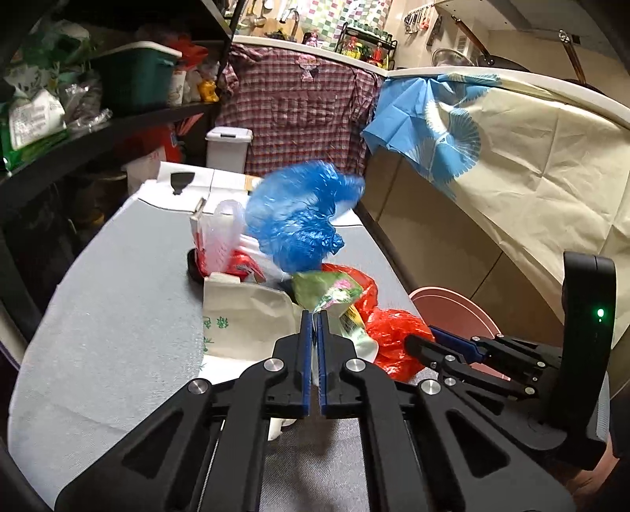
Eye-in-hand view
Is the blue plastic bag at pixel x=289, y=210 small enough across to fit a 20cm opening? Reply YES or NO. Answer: YES
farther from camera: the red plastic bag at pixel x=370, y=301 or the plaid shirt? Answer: the plaid shirt
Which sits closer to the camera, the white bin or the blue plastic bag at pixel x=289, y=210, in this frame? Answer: the blue plastic bag
